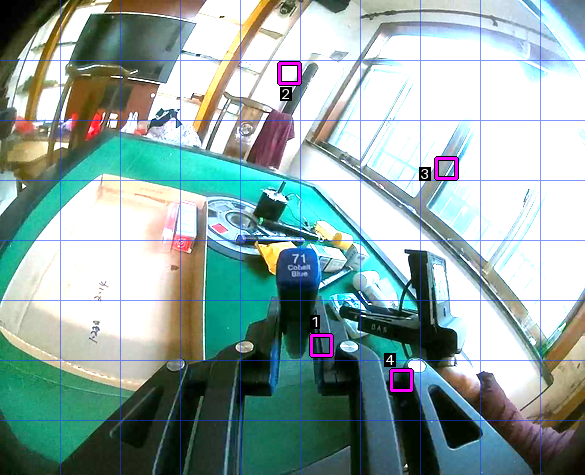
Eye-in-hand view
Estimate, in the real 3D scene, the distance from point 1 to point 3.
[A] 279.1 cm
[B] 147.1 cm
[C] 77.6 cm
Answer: B
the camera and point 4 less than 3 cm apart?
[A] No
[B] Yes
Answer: A
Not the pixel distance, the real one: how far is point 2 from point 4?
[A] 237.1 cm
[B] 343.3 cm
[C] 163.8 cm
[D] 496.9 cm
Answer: A
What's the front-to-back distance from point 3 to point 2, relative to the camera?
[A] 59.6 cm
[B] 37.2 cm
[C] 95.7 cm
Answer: A
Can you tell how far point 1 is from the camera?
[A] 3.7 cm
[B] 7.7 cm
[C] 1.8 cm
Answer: B
